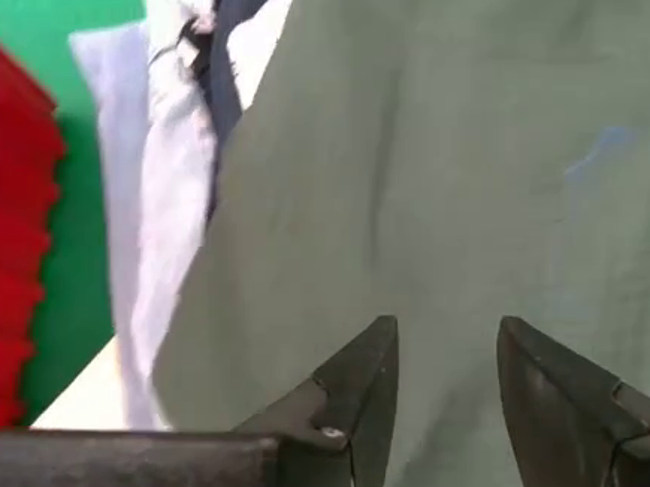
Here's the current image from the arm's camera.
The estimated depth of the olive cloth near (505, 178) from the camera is 0.224 m.
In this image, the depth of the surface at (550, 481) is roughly 0.071 m.
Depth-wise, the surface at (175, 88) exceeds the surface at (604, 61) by 0.052 m.
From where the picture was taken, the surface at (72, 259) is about 0.309 m away.
